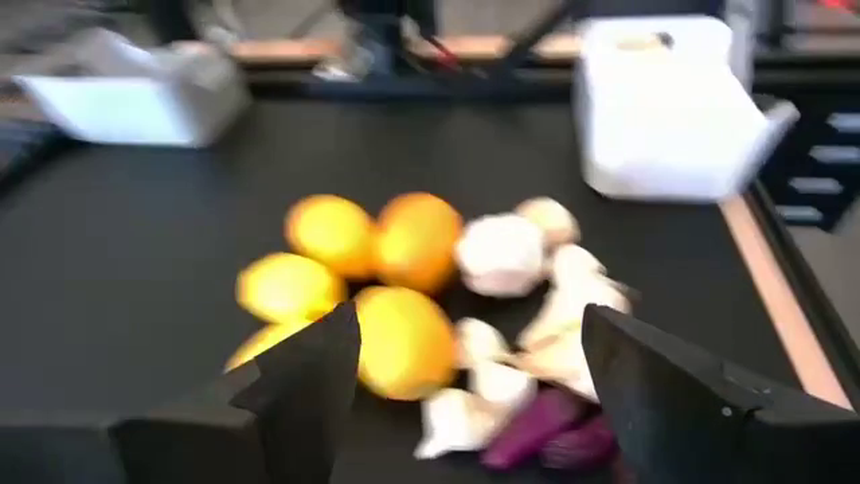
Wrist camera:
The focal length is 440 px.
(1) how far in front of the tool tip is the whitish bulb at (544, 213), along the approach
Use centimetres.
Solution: The whitish bulb at (544, 213) is 21.0 centimetres ahead.
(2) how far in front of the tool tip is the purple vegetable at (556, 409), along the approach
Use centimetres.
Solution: The purple vegetable at (556, 409) is 8.5 centimetres ahead.
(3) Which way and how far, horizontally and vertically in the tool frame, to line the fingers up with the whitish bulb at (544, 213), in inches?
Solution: Move 2.7 inches right and 1.1 inches down.
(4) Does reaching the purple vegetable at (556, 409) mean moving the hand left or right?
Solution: Right, that's it.
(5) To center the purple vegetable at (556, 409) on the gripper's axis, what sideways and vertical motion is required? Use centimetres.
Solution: Move 5.3 centimetres right and 9.9 centimetres down.
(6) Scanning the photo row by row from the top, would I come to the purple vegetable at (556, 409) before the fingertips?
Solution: No.
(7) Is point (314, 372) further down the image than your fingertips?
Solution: Yes.
